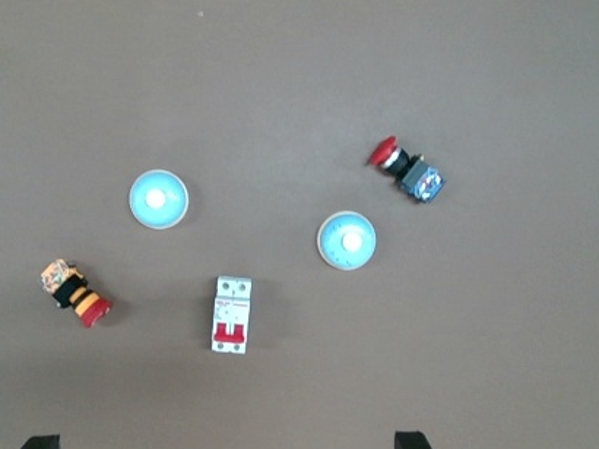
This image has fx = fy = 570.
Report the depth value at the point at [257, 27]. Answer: About 623 mm
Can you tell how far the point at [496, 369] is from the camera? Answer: About 659 mm
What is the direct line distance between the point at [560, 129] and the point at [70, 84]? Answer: About 547 mm
